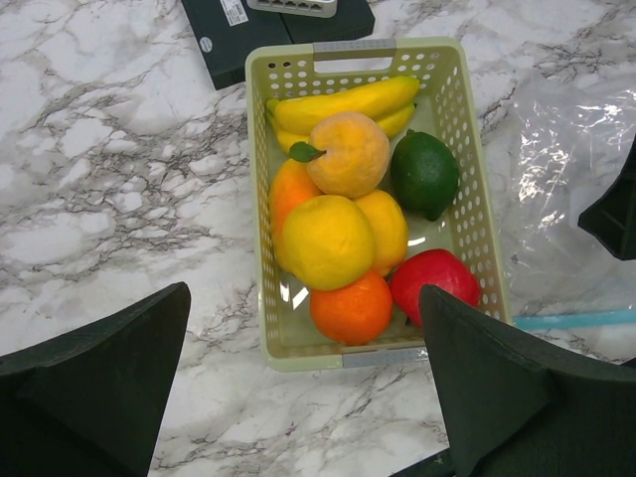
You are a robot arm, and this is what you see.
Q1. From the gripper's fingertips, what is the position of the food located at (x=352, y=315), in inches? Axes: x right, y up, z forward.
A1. 1.3, -1.6, 7.1

